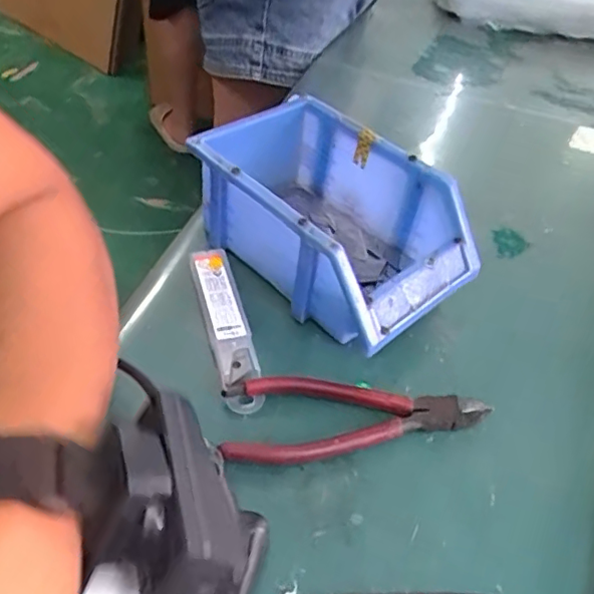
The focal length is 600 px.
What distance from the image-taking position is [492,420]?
13.91 inches

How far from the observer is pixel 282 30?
676 mm

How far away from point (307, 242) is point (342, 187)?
0.142 metres

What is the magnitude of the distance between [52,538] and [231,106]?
0.662 meters

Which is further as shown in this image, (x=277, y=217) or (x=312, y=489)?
(x=277, y=217)

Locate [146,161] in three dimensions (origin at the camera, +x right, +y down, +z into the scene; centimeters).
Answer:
(-44.5, -40.3, 177.6)

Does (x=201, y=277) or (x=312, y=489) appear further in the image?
(x=201, y=277)

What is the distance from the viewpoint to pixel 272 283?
428 mm

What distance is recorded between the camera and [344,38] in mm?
767

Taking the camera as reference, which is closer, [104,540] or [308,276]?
[104,540]

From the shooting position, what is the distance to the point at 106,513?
19.0 cm

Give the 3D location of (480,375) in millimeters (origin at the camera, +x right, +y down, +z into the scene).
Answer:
(115, 50, 377)

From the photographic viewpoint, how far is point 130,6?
1.927m

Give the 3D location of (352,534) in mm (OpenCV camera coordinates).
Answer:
(28, 120, 303)

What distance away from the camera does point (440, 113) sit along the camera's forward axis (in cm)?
69.0

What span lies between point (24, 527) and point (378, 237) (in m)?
0.343

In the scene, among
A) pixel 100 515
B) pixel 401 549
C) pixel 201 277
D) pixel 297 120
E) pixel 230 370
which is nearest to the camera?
pixel 100 515

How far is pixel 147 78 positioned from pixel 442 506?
6.154 ft

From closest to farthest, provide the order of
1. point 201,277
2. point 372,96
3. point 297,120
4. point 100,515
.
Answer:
point 100,515, point 201,277, point 297,120, point 372,96

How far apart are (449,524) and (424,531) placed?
14 millimetres

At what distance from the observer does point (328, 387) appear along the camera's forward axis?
353mm

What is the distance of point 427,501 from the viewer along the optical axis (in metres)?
0.316

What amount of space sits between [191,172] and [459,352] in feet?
4.394
